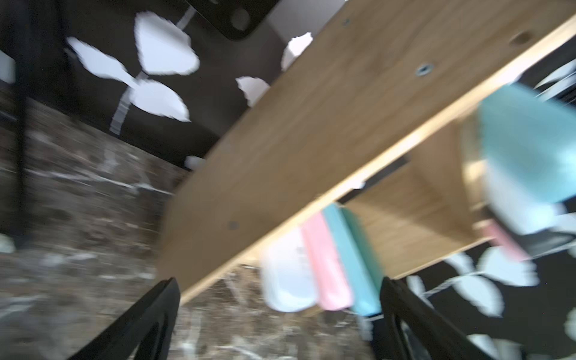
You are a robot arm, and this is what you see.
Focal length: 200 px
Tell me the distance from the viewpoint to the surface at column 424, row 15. ~159 millimeters
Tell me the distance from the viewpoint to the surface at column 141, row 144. ~448 millimeters
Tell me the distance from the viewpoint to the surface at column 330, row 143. ~176 millimeters
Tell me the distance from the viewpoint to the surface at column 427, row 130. ~130 millimeters
